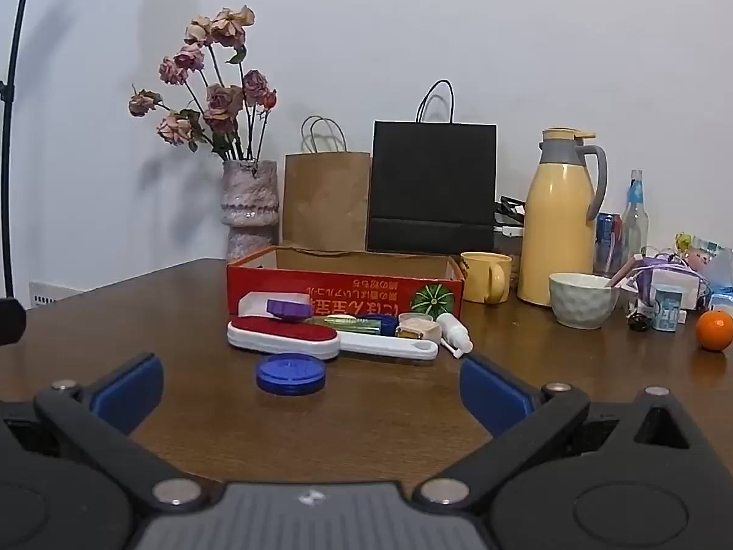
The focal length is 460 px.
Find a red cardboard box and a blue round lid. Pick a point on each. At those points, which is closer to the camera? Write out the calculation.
Red cardboard box: pixel (350, 282), depth ≈ 60.1 cm
Blue round lid: pixel (286, 373), depth ≈ 40.8 cm
Depths: 40.8 < 60.1
Closer: blue round lid
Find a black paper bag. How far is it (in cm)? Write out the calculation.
Position in the image: (432, 176)
Opposite edges: (372, 164), (495, 169)
Size in pixels = sqrt((495 - 372)^2 + (169 - 164)^2) = 123 px
Actual size ≈ 24.7 cm
Distance = focal length * actual size / size in pixels = 460 * 24.7 / 123 = 92.4 cm
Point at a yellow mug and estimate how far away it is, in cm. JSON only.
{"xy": [487, 271], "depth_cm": 72.8}
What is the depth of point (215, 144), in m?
0.99
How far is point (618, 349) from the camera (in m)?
0.49
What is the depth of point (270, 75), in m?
1.06
